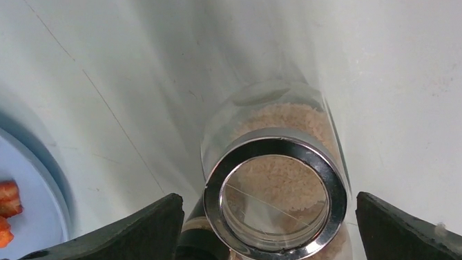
Input: The plate near [8, 162] sideways from the fingers: how far? Report lengths in cm. Roughly is fine.
Output: 23 centimeters to the left
Input: What is the remaining forward travel for the fingers to reach the plate near [8, 162]? Report lengths in cm. Roughly is fine.
Output: Approximately 8 centimeters
